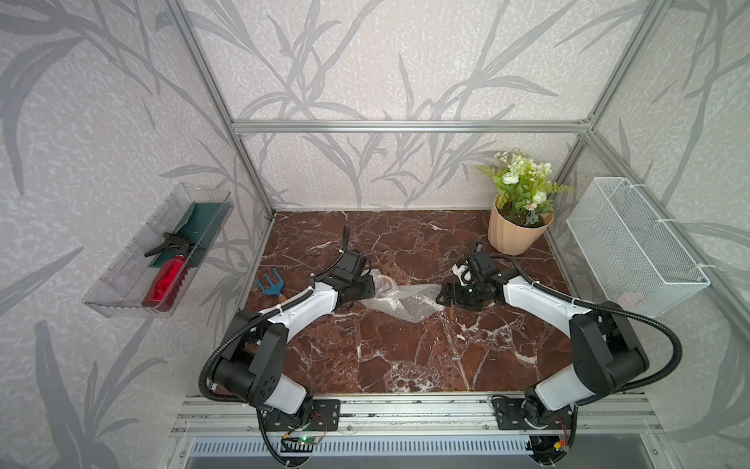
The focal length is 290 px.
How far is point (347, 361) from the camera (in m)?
0.842
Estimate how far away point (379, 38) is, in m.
0.787
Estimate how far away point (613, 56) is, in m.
0.819
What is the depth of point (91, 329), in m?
0.543
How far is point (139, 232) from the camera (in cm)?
64.1
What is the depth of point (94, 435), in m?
0.550
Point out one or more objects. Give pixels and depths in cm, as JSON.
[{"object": "white mug red interior", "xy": [384, 285], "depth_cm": 91.8}, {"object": "potted plant terracotta pot", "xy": [521, 209], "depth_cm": 103.5}, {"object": "white wire mesh basket", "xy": [648, 273], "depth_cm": 62.4}, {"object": "green trowel", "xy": [195, 233], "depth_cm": 72.9}, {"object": "red spray bottle", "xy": [169, 277], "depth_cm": 60.7}]
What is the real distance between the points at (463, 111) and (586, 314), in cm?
71.8
